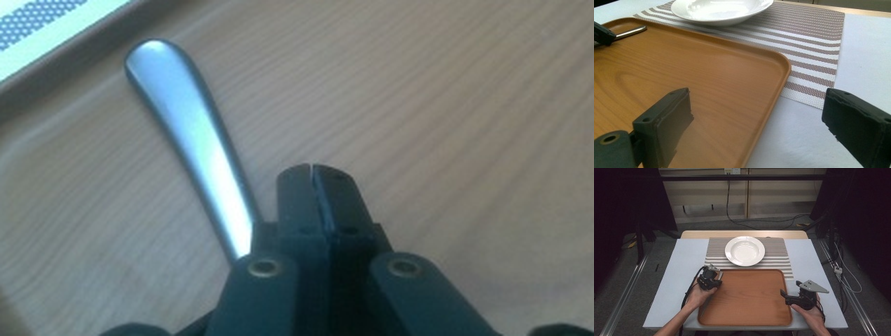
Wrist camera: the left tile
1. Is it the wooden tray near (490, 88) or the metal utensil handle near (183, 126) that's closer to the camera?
metal utensil handle
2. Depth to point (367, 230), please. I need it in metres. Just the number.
0.080
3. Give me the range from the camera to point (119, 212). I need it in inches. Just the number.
4.3
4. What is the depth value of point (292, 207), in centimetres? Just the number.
8.5
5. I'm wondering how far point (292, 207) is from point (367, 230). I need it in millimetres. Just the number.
16
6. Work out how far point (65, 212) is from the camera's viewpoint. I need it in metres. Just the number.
0.107
